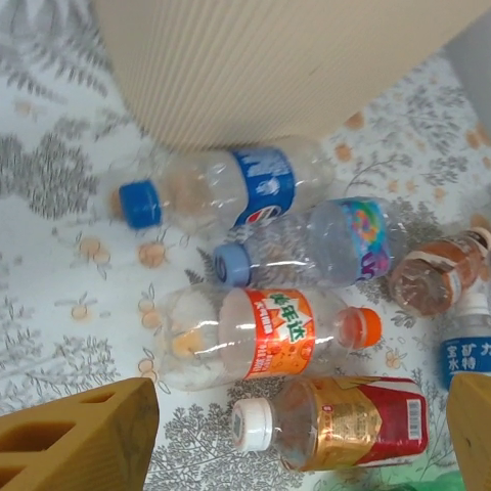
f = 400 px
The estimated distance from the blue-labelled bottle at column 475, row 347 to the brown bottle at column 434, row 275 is 0.076 m.
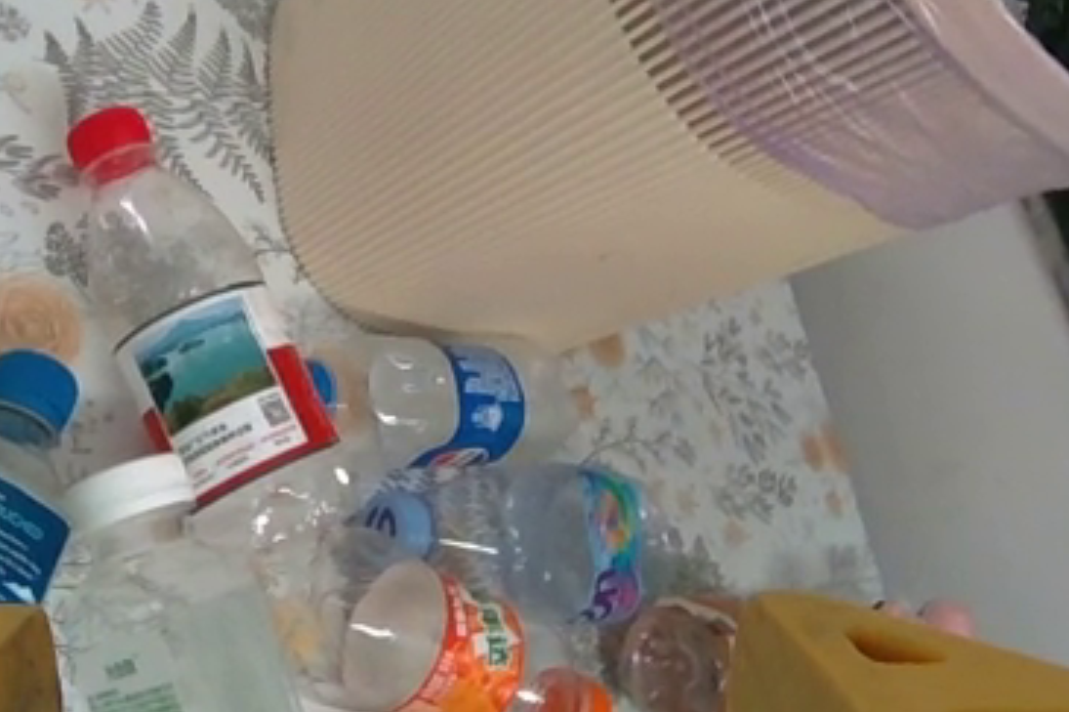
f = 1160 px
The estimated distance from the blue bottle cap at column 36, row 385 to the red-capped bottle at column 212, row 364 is 0.059 m.
